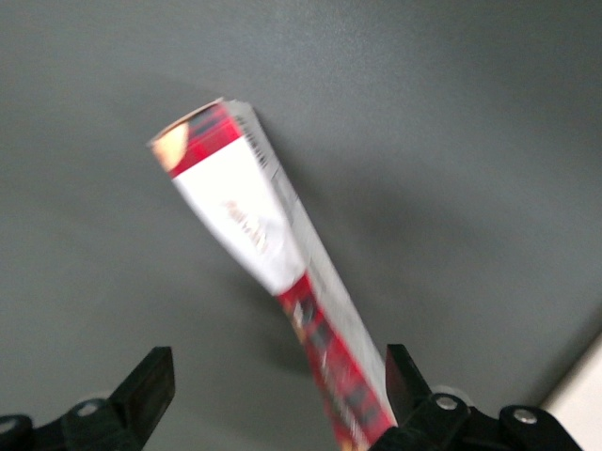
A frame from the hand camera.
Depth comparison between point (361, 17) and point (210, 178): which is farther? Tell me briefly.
That's point (361, 17).
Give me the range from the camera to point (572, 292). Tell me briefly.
It's 27.1 cm away.
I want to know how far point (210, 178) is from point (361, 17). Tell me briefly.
Looks like 14.5 cm.
